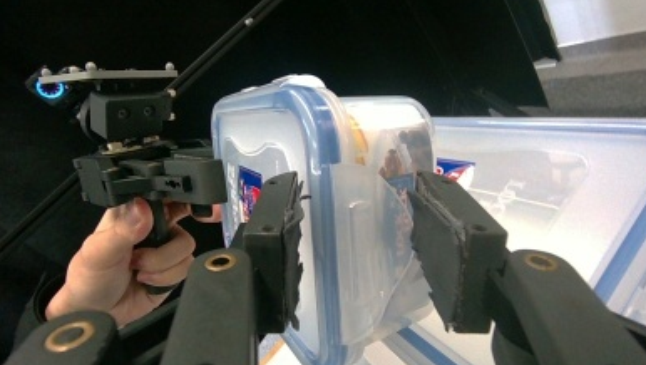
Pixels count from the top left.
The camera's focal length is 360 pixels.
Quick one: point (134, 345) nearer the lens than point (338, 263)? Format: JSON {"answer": true}
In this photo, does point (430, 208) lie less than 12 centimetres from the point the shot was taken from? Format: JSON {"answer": true}
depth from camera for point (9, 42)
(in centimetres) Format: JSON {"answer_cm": 92.4}
